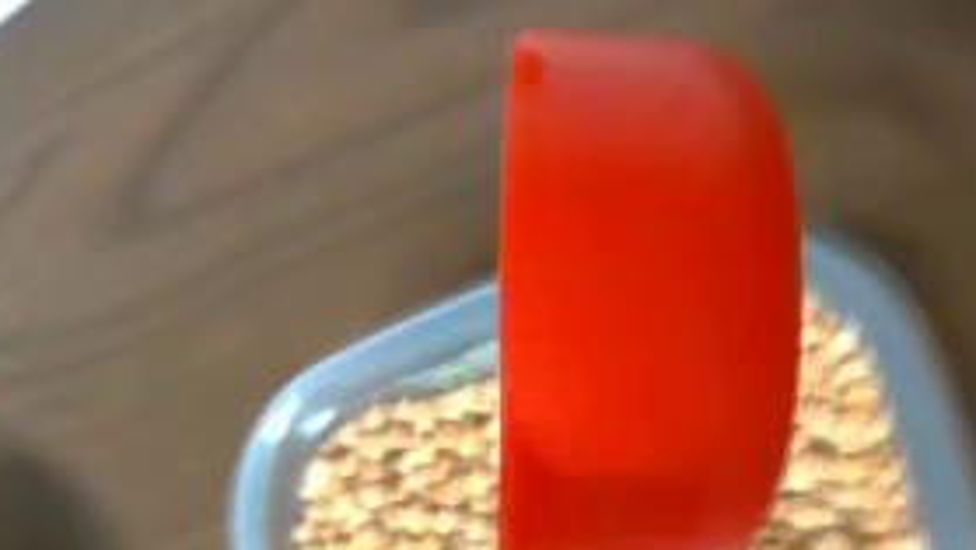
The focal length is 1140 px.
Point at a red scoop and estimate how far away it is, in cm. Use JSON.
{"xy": [648, 218], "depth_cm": 10.5}
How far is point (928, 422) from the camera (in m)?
0.20
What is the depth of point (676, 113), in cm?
11.1
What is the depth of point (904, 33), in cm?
26.9
